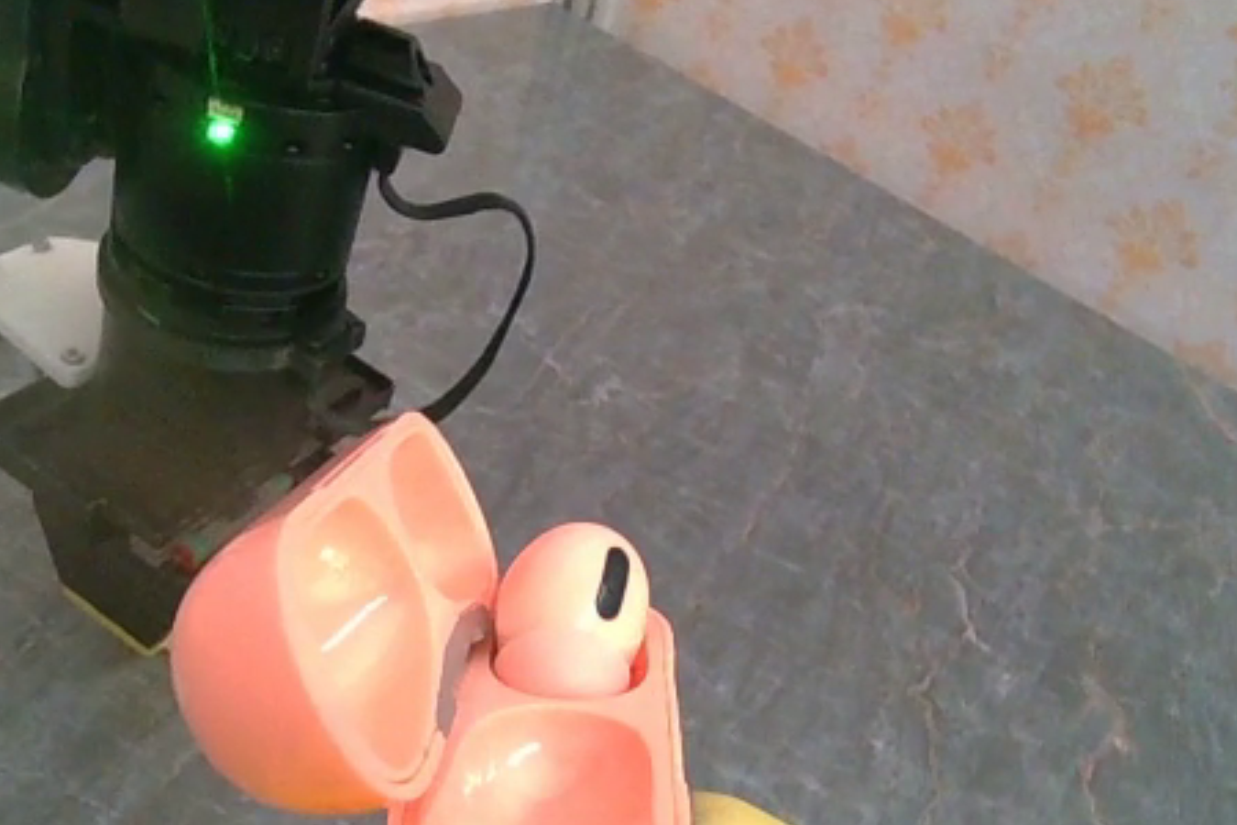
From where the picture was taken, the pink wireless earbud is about ten centimetres away.
